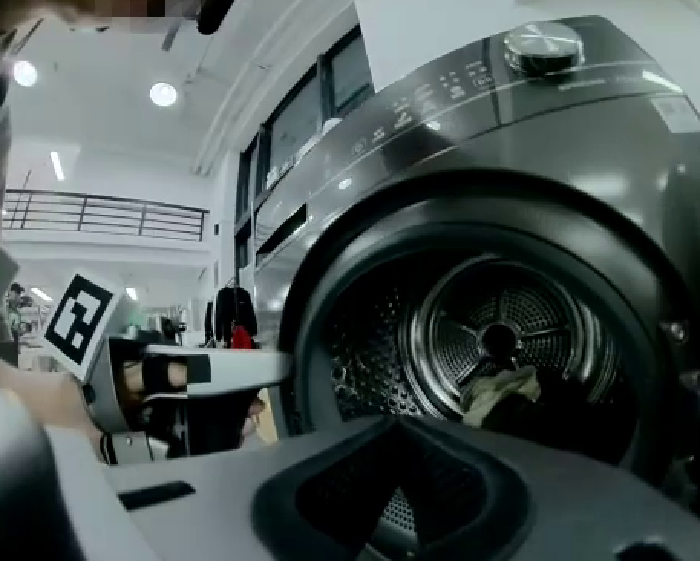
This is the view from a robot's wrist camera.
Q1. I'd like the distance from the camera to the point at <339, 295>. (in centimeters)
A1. Approx. 27.5 centimeters

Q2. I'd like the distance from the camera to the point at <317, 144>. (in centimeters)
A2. Approx. 29.8 centimeters

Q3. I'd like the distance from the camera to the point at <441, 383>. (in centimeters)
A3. Approx. 60.8 centimeters

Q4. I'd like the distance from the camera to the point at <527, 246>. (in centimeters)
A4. Approx. 13.3 centimeters

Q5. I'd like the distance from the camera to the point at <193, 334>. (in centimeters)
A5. Approx. 378.7 centimeters

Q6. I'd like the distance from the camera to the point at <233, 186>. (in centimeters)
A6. Approx. 411.2 centimeters

